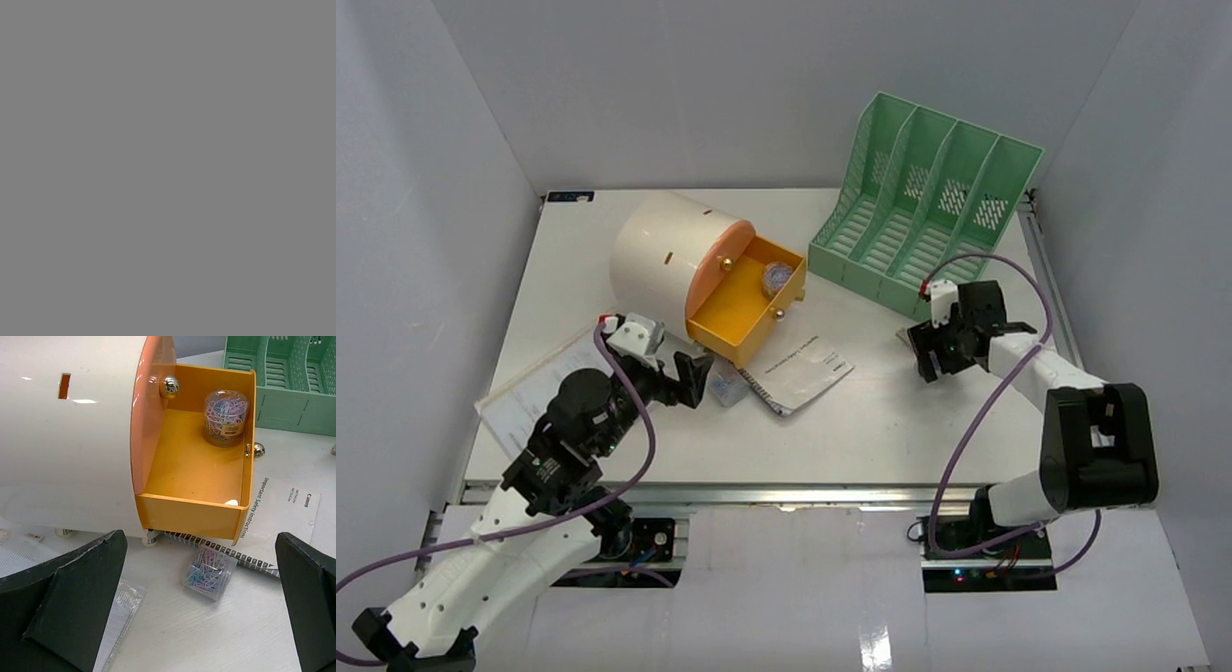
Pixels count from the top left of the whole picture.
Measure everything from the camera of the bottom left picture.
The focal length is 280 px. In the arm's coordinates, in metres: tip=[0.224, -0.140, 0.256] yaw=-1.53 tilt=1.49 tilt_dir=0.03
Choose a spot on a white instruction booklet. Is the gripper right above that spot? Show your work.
White instruction booklet: pixel (285, 511)
Going straight down, the gripper lands at: (189, 627)
Gap right in the image ≈ 0.146 m
Gap up in the image ≈ 0.175 m
Image right, in the arm's axes = (cos(yaw), sin(yaw)) = (cos(-1.53), sin(-1.53)) = (0.041, -0.999)
Image up, in the arm's axes = (-sin(yaw), cos(yaw)) = (0.999, 0.041)
Move = gap right × image right + gap up × image up = 0.146 × (0.041, -0.999) + 0.175 × (0.999, 0.041) = (0.181, -0.139) m
Target = tip + move = (0.224, -0.140) + (0.181, -0.139) = (0.405, -0.279) m
Distance to move = √(0.181² + (-0.139)²) = 0.228 m
Lined up (within 0.02 m)? 0.228 ≥ 0.02, so no
